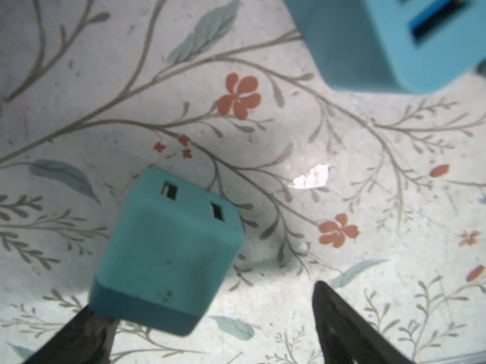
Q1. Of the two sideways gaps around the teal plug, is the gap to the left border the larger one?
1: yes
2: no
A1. 2

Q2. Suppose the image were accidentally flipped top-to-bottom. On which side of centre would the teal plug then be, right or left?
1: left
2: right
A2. 1

